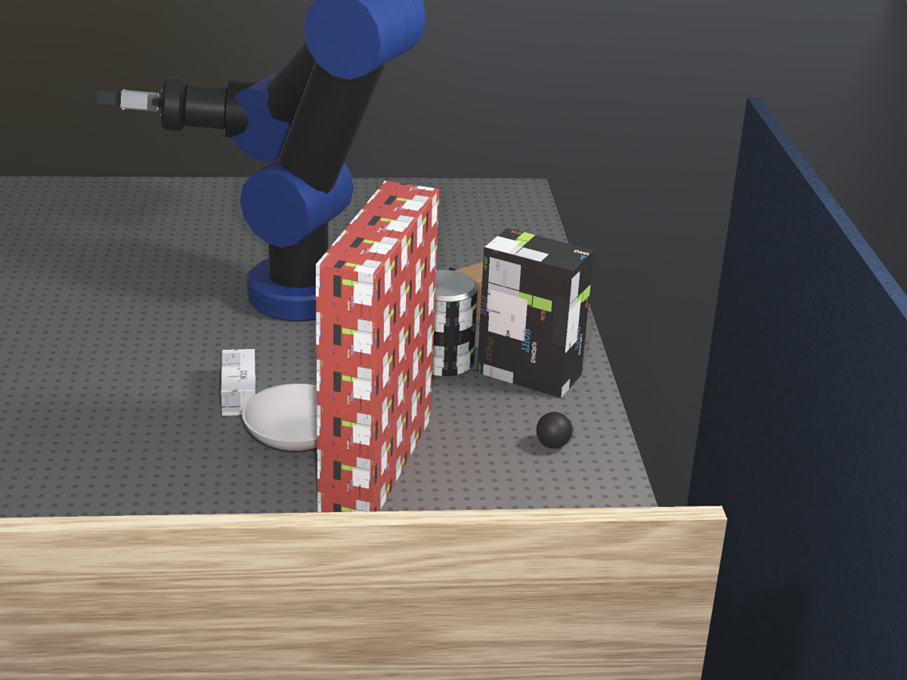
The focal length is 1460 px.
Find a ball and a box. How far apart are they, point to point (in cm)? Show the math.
Ball: at (554, 430), depth ≈ 158.0 cm
Box: at (533, 311), depth ≈ 165.9 cm
Offset across the image ≈ 13.1 cm
Depth offset = 165.9 − 158.0 = 7.9 cm
Total distance = √(offset across the image² + depth offset²) = √(13.1² + 7.9²) = 15.3 cm
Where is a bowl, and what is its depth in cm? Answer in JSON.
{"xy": [283, 416], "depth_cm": 162.8}
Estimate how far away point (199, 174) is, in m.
4.408
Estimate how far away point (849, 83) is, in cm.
536.2
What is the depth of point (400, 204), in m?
1.465
